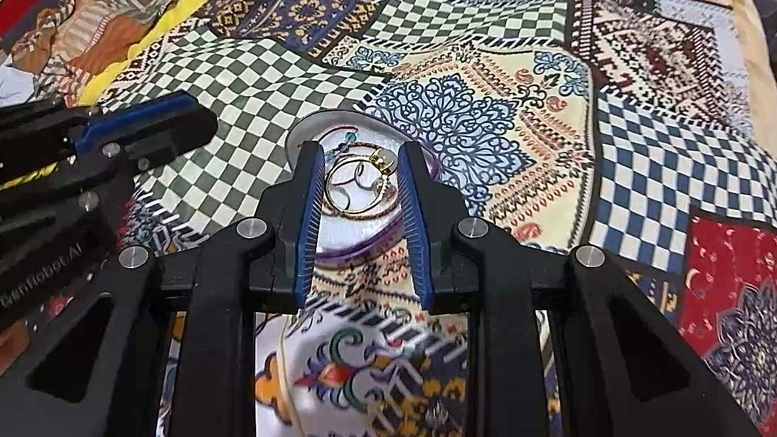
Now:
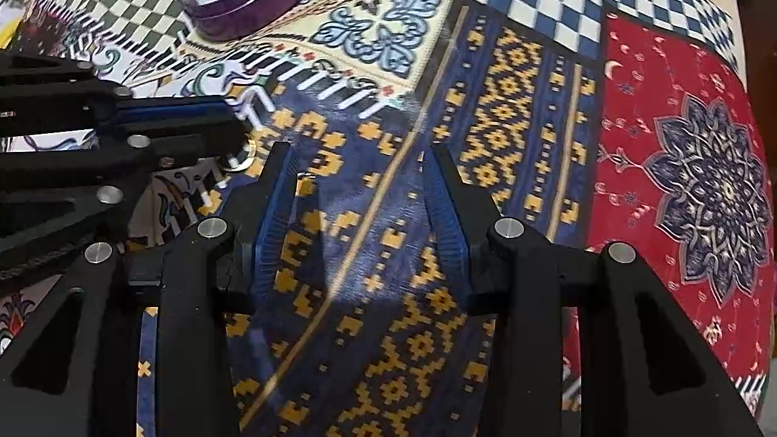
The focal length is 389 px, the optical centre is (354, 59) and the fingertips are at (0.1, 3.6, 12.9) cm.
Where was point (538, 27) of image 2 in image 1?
[640, 257]
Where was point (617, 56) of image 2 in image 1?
[696, 262]
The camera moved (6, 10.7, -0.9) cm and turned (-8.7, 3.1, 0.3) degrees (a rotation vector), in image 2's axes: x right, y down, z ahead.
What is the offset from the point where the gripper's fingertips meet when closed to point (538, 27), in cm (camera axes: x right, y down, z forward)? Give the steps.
In image 1: (640, 257)
Lens distortion: too large to triangulate
Estimated depth ≈ 19.3 cm
Right of the camera ≈ 9.9 cm
Down from the camera ≈ -1.7 cm
Offset = (right, down, depth) − fingertips = (9.9, -1.7, 19.3) − (0.1, 3.6, 12.9) = (9.8, -5.3, 6.4) cm
Is that point where the fingertips would close? no
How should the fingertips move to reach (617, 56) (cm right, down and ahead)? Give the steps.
In image 1: (696, 262)
Lens distortion: too large to triangulate
Estimated depth ≈ 18.6 cm
Right of the camera ≈ 15.1 cm
Down from the camera ≈ -0.2 cm
Offset = (right, down, depth) − fingertips = (15.1, -0.2, 18.6) − (0.1, 3.6, 12.9) = (15.0, -3.8, 5.7) cm
Is that point where the fingertips would close? no
